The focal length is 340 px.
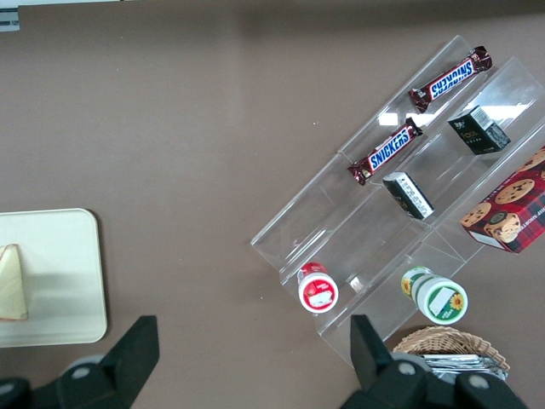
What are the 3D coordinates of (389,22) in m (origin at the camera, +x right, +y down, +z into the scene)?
(0.194, -0.312, 0.590)

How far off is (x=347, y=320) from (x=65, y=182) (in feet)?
1.758

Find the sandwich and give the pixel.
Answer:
(10, 281)

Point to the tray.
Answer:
[60, 281]

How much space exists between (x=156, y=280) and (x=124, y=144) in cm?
25.0

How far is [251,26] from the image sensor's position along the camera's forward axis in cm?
58.5

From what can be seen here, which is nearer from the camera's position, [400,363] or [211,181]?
[400,363]

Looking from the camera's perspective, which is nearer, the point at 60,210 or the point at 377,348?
the point at 377,348

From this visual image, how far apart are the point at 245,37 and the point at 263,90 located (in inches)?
3.68

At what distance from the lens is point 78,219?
60.1 centimetres

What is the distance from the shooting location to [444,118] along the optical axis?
576 millimetres

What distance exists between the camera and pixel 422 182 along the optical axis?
0.600m

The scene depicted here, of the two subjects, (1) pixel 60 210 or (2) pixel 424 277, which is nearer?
(2) pixel 424 277

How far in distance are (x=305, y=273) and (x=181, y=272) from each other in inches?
10.59

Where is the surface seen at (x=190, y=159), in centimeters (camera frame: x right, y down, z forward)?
(-15.5, -7.5, 60.0)

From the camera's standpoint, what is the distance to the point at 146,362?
0.130 m

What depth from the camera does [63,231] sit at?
1.978ft

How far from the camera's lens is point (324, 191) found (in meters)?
0.608

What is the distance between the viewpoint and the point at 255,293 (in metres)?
0.619
